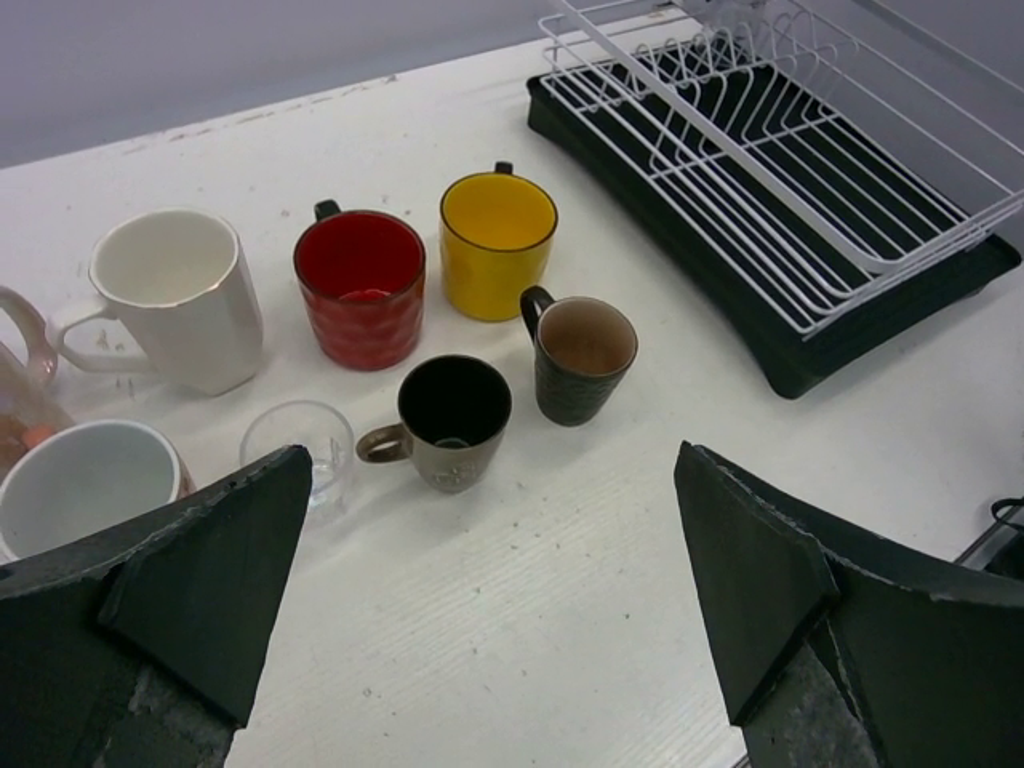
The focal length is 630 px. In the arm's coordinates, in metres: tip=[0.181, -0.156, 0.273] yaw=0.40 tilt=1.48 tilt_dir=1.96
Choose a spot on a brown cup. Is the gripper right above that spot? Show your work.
Brown cup: pixel (453, 399)
Going straight down, the gripper lands at: (457, 701)
Gap right in the image ≈ -0.013 m
Gap up in the image ≈ 0.168 m
Image right, in the arm's axes = (cos(yaw), sin(yaw)) = (cos(0.40), sin(0.40)) = (0.921, 0.389)
Image up, in the arm's axes = (-sin(yaw), cos(yaw)) = (-0.389, 0.921)
Move = gap right * image right + gap up * image up = -0.013 * (0.921, 0.389) + 0.168 * (-0.389, 0.921) = (-0.077, 0.150) m
Target = tip + move = (0.181, -0.156) + (-0.077, 0.150) = (0.104, -0.006) m
Distance to move = sqrt((-0.077)^2 + 0.150^2) = 0.169 m
Lined up (within 0.02 m)? 0.169 >= 0.02, so no
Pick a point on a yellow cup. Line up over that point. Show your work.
Yellow cup: pixel (500, 220)
Going straight down, the gripper lands at: (457, 701)
Gap right in the image ≈ 0.015 m
Gap up in the image ≈ 0.348 m
Image right, in the arm's axes = (cos(yaw), sin(yaw)) = (cos(0.40), sin(0.40)) = (0.921, 0.389)
Image up, in the arm's axes = (-sin(yaw), cos(yaw)) = (-0.389, 0.921)
Move = gap right * image right + gap up * image up = 0.015 * (0.921, 0.389) + 0.348 * (-0.389, 0.921) = (-0.122, 0.326) m
Target = tip + move = (0.181, -0.156) + (-0.122, 0.326) = (0.059, 0.170) m
Distance to move = sqrt((-0.122)^2 + 0.326^2) = 0.348 m
Lined up to begin with (within 0.02 m)? 0.348 >= 0.02, so no
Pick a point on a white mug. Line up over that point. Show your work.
White mug: pixel (168, 272)
Going straight down, the gripper lands at: (457, 701)
Gap right in the image ≈ -0.201 m
Gap up in the image ≈ 0.231 m
Image right, in the arm's axes = (cos(yaw), sin(yaw)) = (cos(0.40), sin(0.40)) = (0.921, 0.389)
Image up, in the arm's axes = (-sin(yaw), cos(yaw)) = (-0.389, 0.921)
Move = gap right * image right + gap up * image up = -0.201 * (0.921, 0.389) + 0.231 * (-0.389, 0.921) = (-0.275, 0.135) m
Target = tip + move = (0.181, -0.156) + (-0.275, 0.135) = (-0.094, -0.021) m
Distance to move = sqrt((-0.275)^2 + 0.135^2) = 0.306 m
Lined up to begin with (within 0.02 m)? 0.306 >= 0.02, so no
